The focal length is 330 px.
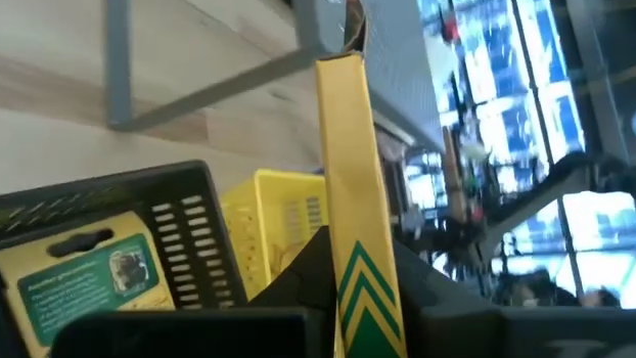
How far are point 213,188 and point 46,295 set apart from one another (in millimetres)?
92

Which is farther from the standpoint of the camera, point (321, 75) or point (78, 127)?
point (78, 127)

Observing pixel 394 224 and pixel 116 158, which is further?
pixel 394 224

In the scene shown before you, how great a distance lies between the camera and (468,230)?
638 mm

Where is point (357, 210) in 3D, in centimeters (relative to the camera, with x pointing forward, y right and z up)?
(6.0, 0.7, -0.6)

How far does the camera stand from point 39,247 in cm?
15.8

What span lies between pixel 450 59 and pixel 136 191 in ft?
1.523

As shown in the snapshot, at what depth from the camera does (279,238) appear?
1.081 feet

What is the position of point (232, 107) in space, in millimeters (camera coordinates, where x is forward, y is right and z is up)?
(315, -81, 67)

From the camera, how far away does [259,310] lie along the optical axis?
3.5 centimetres

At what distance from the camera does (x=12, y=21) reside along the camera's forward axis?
175 millimetres

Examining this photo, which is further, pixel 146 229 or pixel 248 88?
pixel 146 229

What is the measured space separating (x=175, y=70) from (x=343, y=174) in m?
0.248

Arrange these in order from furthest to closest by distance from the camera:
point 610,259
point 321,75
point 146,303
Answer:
point 610,259, point 146,303, point 321,75

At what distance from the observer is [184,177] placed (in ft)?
0.628

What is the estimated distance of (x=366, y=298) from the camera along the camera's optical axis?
0.057m

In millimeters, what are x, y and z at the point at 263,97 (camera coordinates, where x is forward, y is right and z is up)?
(363, -60, 88)

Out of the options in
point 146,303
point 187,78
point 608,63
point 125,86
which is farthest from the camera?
point 608,63

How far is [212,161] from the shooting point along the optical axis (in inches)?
10.97

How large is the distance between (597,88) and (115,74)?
2.482m

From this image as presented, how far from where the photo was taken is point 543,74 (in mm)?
1999

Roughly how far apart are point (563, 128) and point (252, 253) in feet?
7.708

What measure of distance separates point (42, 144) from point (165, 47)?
12.1cm
